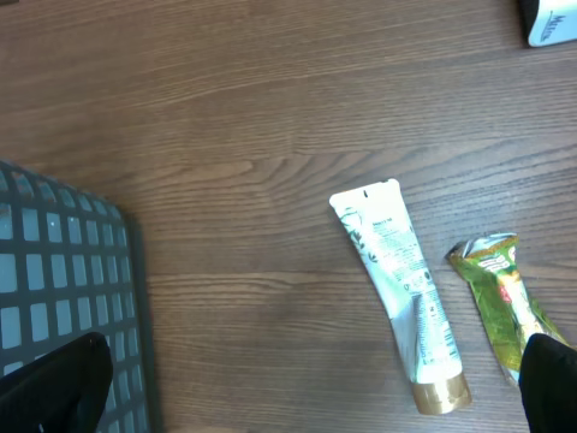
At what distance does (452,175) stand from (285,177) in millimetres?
173

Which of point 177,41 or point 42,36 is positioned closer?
point 177,41

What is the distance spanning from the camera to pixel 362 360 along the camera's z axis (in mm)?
384

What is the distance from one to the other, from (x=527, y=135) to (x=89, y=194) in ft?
1.424

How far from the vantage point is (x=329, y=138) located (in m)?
0.418

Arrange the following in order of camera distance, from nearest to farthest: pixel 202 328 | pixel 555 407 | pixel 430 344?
1. pixel 555 407
2. pixel 430 344
3. pixel 202 328

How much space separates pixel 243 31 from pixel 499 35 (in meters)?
0.279

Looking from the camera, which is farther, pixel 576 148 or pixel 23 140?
pixel 23 140

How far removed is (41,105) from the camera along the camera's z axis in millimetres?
527

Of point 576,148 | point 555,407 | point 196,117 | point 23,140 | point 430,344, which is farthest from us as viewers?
point 23,140

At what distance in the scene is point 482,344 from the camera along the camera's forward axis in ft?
1.169

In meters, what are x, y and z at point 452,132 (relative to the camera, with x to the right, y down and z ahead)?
(0.165, -0.084, 0.384)

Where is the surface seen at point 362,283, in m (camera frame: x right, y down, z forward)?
(0.075, 0.068, 0.392)

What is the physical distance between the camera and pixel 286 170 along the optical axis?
0.427 metres

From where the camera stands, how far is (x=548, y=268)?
34.8cm

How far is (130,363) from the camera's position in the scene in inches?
15.07

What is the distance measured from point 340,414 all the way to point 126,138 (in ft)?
1.300

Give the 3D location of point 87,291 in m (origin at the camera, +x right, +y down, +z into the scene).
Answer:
(-0.172, 0.064, 0.342)

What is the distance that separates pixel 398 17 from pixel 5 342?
1.465 feet

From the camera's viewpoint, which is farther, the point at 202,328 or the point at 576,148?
the point at 202,328

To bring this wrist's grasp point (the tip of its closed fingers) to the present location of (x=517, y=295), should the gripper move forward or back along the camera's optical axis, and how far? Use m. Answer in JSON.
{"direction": "forward", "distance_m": 0.207}

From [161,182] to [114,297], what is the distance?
0.148 meters

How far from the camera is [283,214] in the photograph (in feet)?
1.385

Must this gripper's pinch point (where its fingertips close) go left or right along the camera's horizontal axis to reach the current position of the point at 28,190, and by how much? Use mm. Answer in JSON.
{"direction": "left", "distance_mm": 201}

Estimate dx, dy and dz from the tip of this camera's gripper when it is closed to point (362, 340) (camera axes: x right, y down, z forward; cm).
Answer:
(7.0, 9.0, 29.1)

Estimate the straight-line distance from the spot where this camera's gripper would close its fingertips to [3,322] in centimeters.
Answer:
24.9

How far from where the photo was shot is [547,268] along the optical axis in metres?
0.348
